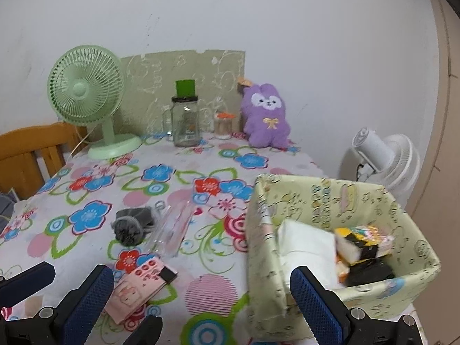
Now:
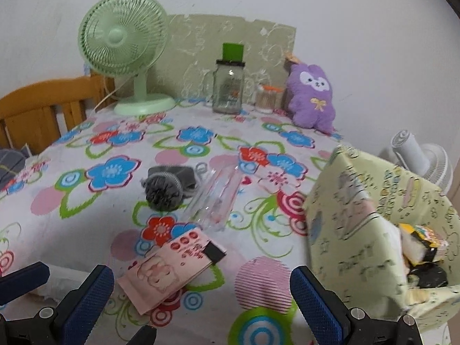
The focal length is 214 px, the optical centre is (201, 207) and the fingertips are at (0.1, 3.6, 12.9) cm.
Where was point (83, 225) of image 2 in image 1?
[71, 262]
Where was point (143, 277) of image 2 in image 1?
[116, 297]
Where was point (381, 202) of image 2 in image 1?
[315, 213]
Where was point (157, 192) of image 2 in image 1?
[122, 232]
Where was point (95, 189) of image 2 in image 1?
[77, 232]
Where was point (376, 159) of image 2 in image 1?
[300, 178]
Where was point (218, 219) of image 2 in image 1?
[171, 248]
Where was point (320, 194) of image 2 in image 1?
[249, 218]
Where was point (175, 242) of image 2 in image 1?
[138, 269]
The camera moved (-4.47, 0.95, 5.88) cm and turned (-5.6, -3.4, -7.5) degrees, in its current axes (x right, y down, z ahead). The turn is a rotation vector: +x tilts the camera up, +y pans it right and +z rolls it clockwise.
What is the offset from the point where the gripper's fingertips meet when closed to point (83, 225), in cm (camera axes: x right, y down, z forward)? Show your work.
Same point in image 1: (71, 262)
Lens distortion: too large to triangulate
Depth by eye ~ 21.2 cm
Right of the camera ~ -13.2 cm
Down from the camera ~ 2.1 cm
Offset = (right, down, depth) - fingertips = (-13.2, 2.1, 21.2) - (0.1, 3.6, 12.9) = (-13.3, -1.5, 8.3) cm
Is that point where the fingertips would close? no
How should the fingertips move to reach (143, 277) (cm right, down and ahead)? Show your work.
Same point in image 1: (116, 297)
Lens distortion: too large to triangulate
Depth by eye ~ 16.3 cm
Right of the camera ~ -4.8 cm
Down from the camera ~ 5.7 cm
Offset = (right, down, depth) - fingertips = (-4.8, 5.7, 16.3) - (0.1, 3.6, 12.9) = (-4.9, 2.1, 3.4) cm
Is that point where the fingertips would close? no
